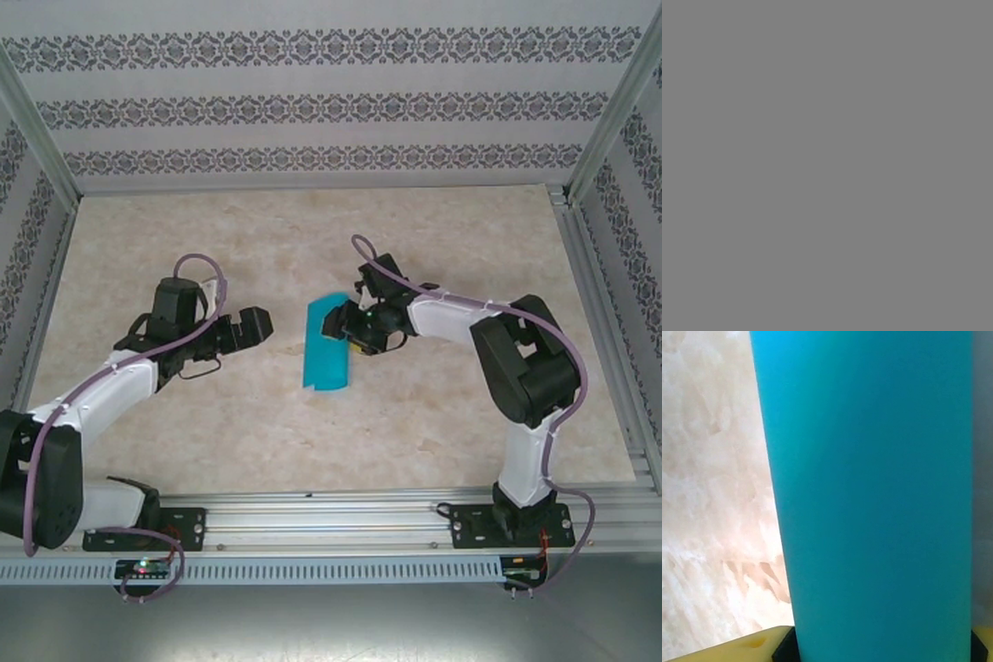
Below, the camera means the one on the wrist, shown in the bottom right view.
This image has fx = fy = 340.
Operator question: how far should I jog the arm left/right and up/down to center on the paper located at (879,500)?
Jog 1 millimeter left and 45 millimeters up.
